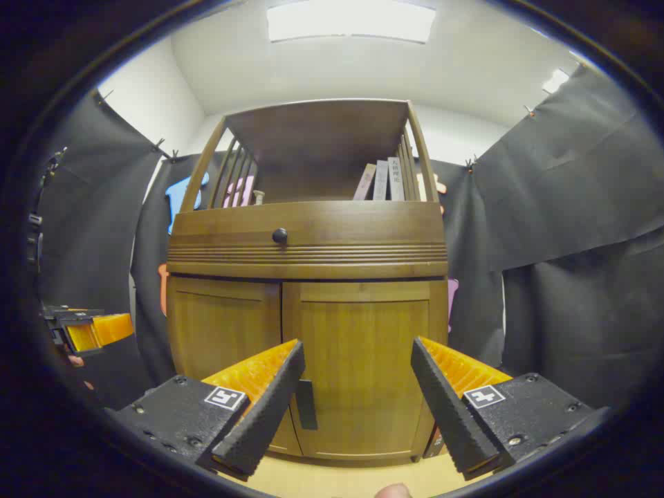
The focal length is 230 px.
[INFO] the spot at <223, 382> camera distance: 0.080 metres
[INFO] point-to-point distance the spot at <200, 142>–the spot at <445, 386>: 2.267 metres
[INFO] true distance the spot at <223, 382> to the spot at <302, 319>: 0.256 metres
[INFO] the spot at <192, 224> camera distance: 0.381 metres
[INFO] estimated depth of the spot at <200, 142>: 1.539 metres
